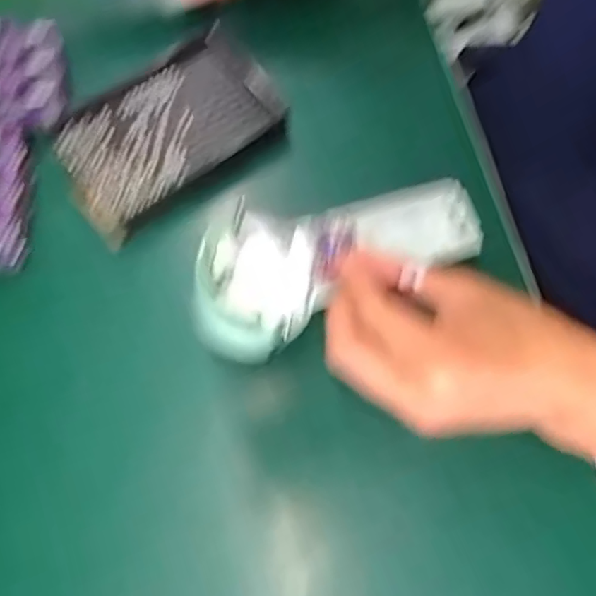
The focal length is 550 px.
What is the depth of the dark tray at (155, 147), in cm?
36.8
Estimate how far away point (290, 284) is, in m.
0.288
